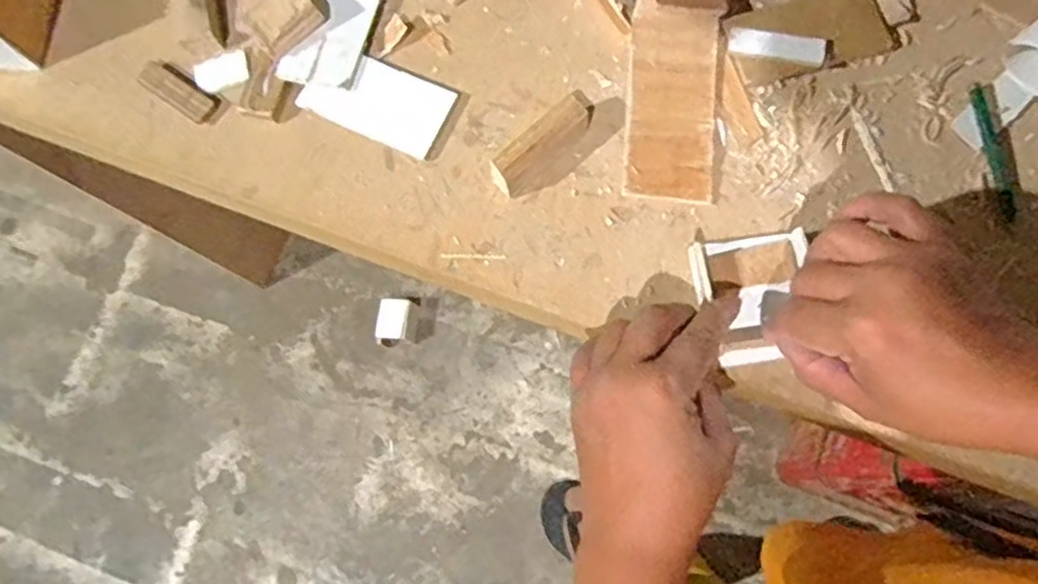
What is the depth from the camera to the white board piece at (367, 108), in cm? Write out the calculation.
Edges: (307, 85), (437, 140)
Physical size across the line of sight: about 9.3 cm
Size in the image = sqrt((437 - 307)^2 + (140 - 85)^2) = 141 px
Focal length: about 700 px
Distance = focal length * physical size / size in the image = 700 * 9.3 / 141 = 46.2 cm
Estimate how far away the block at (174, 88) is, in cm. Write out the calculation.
Edges: (145, 67), (213, 116)
Physical size across the line of sight: about 5.8 cm
Size in the image = sqrt((213 - 145)^2 + (116 - 67)^2) = 84 px
Distance = focal length * physical size / size in the image = 700 * 5.8 / 84 = 48.3 cm
